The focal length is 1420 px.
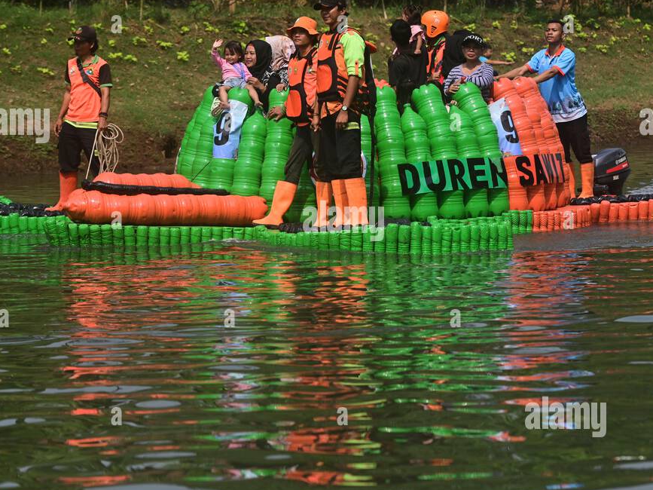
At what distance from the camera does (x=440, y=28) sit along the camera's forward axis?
16.8m

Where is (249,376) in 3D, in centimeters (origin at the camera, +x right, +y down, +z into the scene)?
(-47, 80, 859)

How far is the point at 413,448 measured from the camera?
695 centimetres

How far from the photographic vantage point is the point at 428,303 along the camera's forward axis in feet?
36.3

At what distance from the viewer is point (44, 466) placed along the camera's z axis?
6.81 metres

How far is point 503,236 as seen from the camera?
1414 cm

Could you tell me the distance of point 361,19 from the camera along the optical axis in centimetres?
3685

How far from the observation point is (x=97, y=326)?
33.8 ft

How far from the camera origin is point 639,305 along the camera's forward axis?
10680mm

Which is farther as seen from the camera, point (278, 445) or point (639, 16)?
point (639, 16)

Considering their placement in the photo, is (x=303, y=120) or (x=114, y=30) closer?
(x=303, y=120)

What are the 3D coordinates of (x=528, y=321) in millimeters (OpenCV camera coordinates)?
(1447, 548, 10128)

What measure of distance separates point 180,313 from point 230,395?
107 inches

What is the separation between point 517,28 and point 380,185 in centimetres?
2430

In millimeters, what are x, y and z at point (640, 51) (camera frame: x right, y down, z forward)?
(8699, -5351, 39161)

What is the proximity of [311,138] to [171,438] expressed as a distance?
7914 millimetres

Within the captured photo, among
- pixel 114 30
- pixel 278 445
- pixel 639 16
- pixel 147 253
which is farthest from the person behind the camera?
pixel 639 16

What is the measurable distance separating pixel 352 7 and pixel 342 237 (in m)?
25.3

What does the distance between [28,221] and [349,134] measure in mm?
4040

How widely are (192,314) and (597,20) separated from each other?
32005 mm

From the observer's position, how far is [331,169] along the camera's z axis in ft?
47.2

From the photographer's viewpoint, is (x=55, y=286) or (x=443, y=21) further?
(x=443, y=21)

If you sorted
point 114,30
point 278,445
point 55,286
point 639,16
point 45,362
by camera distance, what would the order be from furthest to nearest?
1. point 639,16
2. point 114,30
3. point 55,286
4. point 45,362
5. point 278,445
